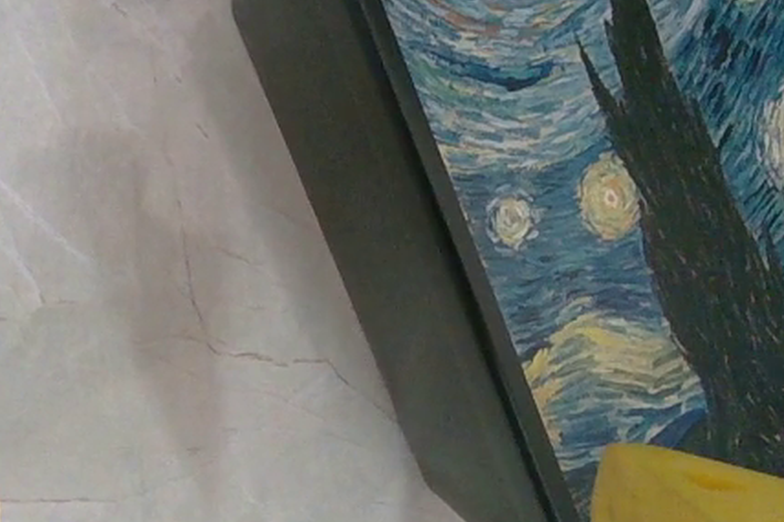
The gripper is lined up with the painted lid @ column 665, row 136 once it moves 0.073 m to the right and 0.024 m up.
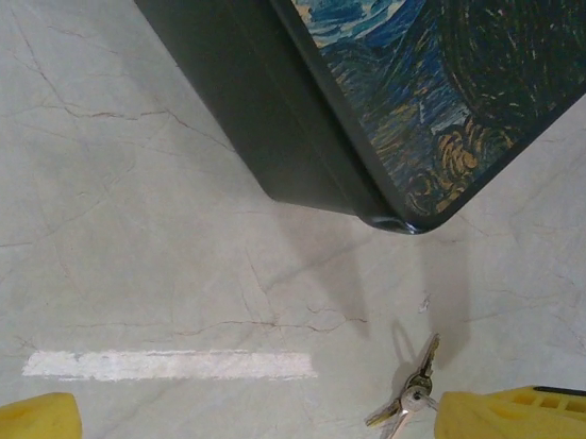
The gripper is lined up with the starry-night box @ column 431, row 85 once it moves 0.042 m to the right and 0.066 m up.
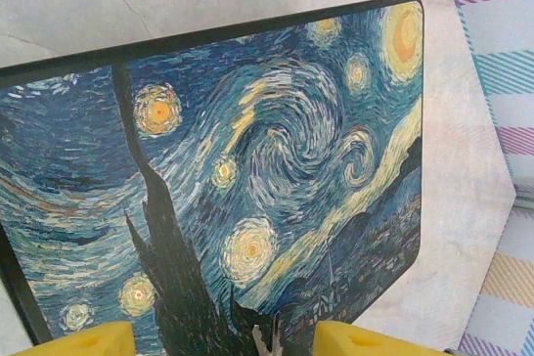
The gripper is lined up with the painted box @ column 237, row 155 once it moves 0.006 m to the right and 0.019 m up.
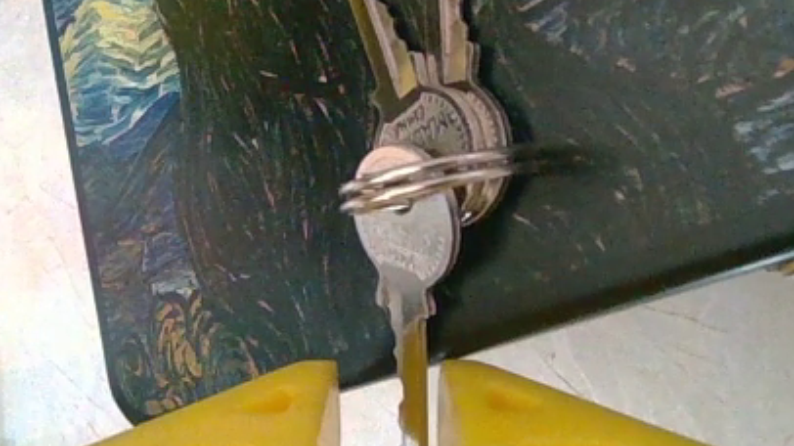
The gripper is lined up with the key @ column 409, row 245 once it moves 0.003 m to the right and 0.020 m up.
